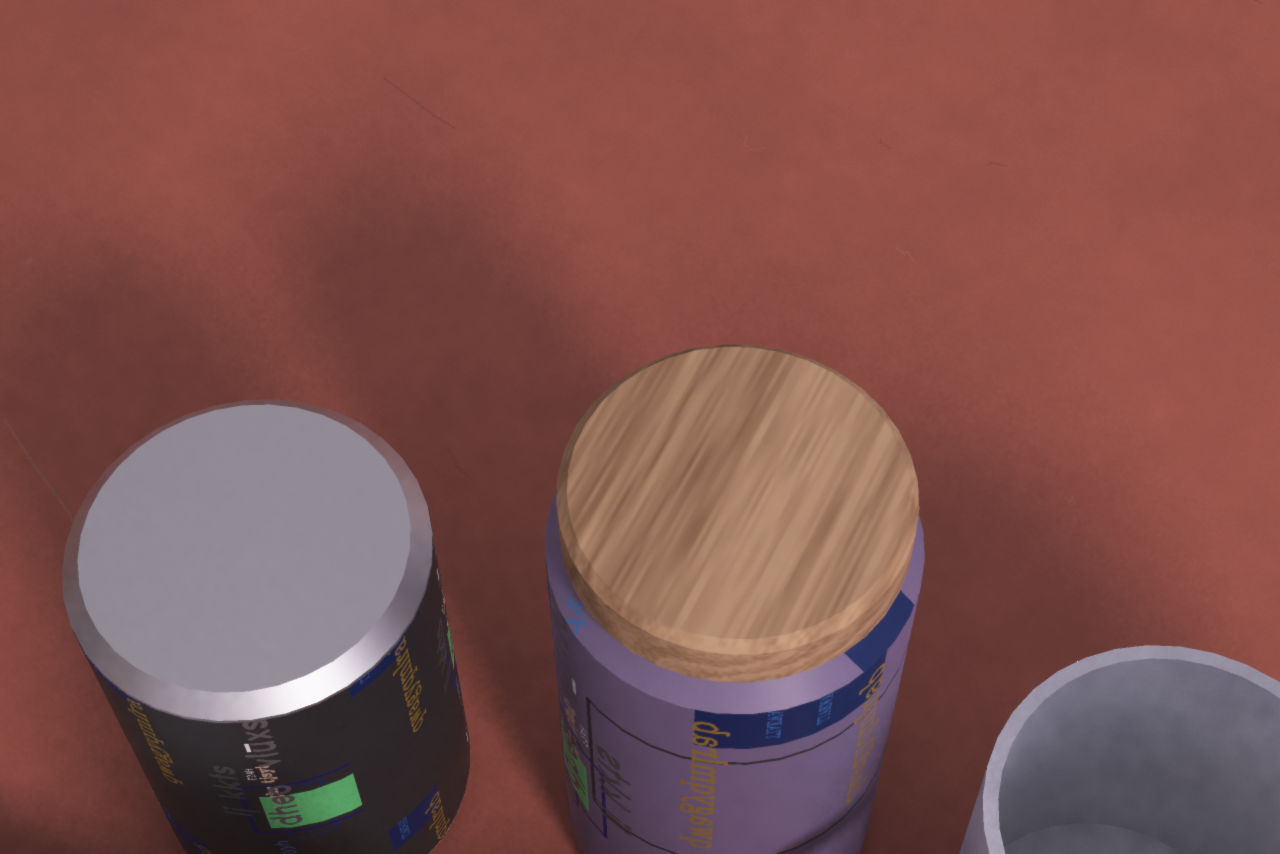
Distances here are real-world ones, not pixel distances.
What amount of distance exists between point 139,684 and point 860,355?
0.243 metres

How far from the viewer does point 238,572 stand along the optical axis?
413mm

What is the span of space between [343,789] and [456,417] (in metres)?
0.150

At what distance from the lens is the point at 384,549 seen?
41.5cm

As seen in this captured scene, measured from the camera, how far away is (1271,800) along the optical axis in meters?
0.444

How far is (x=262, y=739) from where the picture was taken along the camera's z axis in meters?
0.407

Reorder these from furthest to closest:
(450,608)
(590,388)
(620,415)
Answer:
(590,388) > (450,608) > (620,415)

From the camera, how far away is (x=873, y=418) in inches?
15.36

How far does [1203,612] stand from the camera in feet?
1.740

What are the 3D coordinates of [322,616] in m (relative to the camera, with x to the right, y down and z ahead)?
(-0.062, 0.037, 0.407)

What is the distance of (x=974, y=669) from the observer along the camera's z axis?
522 mm

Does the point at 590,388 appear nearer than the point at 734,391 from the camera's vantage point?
No

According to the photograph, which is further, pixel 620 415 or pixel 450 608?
pixel 450 608

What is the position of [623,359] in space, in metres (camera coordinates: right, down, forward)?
(-0.005, -0.019, 0.574)

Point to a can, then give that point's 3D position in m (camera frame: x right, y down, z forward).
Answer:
(274, 633), at (-0.071, 0.040, 0.405)

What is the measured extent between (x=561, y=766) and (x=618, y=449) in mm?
145

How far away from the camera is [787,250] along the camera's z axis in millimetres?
594

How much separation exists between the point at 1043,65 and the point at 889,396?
13.2 centimetres
